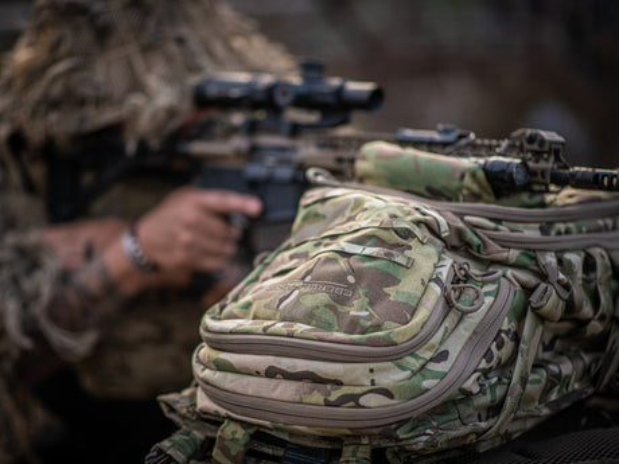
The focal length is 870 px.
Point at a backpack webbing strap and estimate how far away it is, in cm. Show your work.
Pixel: (520, 371)
Endpoints: (498, 435), (537, 315)
Size in pixels = √((537 - 498)² + (435 - 315)²) = 126 px
True size ≈ 10.5 cm
Depth = focal length × true size / size in pixels = 870 × 10.5 / 126 = 72.5 cm
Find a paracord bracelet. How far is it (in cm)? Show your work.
Pixel: (136, 250)
Endpoints: (125, 230), (148, 271)
Size in pixels = √((148 - 125)² + (271 - 230)²) = 47 px
True size ≈ 6.7 cm
Depth = focal length × true size / size in pixels = 870 × 6.7 / 47 = 124.0 cm
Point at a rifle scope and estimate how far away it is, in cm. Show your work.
Pixel: (288, 92)
Endpoints: (194, 90), (382, 93)
Size in pixels = √((382 - 194)² + (93 - 90)²) = 188 px
True size ≈ 24.2 cm
Depth = focal length × true size / size in pixels = 870 × 24.2 / 188 = 112.0 cm
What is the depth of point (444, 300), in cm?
71.6
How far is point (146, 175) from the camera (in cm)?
136.3
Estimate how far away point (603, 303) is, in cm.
78.4
